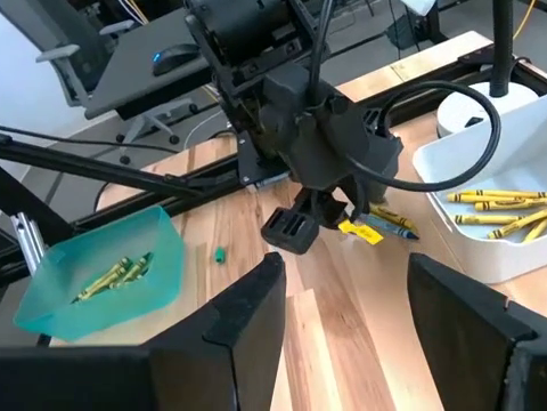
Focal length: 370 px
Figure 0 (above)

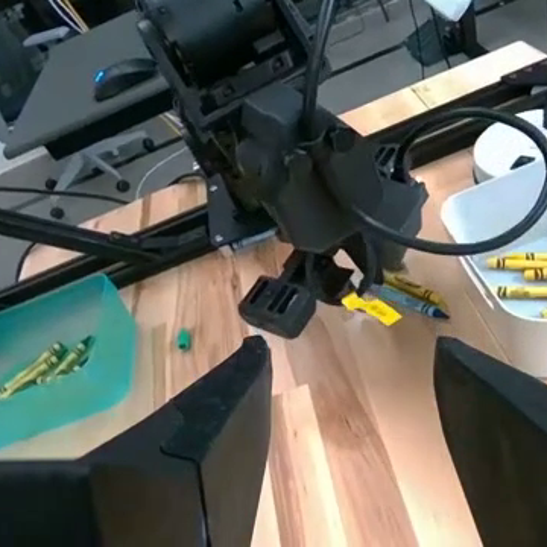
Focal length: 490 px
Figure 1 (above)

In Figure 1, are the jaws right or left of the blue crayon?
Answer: left
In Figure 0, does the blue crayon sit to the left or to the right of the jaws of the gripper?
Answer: right
